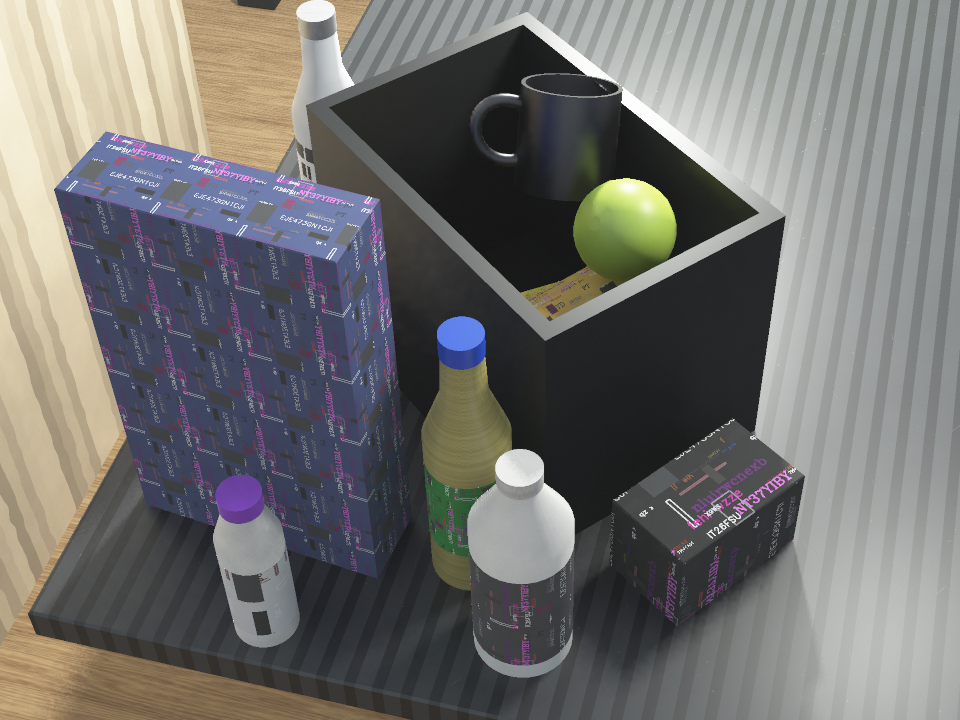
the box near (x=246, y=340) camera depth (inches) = 39.4
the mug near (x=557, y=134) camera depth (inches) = 44.4
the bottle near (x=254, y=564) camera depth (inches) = 40.7
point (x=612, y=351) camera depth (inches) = 41.1
